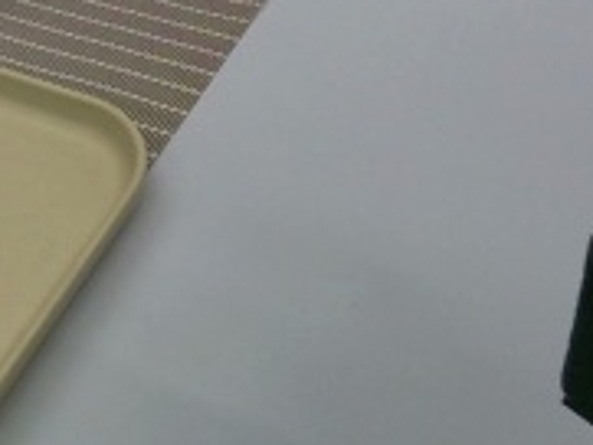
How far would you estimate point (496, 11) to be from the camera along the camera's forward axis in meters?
0.32

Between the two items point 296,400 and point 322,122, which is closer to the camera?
point 296,400

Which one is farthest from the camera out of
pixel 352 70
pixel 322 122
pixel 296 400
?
pixel 352 70

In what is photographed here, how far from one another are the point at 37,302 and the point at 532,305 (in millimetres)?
143

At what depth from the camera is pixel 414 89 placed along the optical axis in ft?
0.93

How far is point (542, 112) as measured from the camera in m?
0.28

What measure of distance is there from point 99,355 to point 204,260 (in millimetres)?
44

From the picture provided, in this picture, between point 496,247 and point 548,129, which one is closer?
point 496,247

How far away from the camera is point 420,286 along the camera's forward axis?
0.726 ft

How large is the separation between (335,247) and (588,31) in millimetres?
170

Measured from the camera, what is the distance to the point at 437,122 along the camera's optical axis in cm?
27.1

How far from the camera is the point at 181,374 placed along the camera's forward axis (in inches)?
7.45

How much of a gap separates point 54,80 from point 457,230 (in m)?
0.15

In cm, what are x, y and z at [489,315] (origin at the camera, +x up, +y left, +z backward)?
(-2.7, -5.4, -21.8)

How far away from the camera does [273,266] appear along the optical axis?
217 millimetres

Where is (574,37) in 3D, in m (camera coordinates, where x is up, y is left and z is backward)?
(0.077, -0.113, -0.318)

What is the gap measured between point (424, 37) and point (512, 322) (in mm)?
138

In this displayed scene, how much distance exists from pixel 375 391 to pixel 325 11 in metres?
0.18

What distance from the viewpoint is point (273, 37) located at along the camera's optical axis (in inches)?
11.59

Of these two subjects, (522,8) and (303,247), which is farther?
(522,8)

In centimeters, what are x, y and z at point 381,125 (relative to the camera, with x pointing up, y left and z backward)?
(3.5, -2.9, -26.7)

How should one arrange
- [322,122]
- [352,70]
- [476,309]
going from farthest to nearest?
[352,70], [322,122], [476,309]

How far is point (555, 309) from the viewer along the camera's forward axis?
222 mm
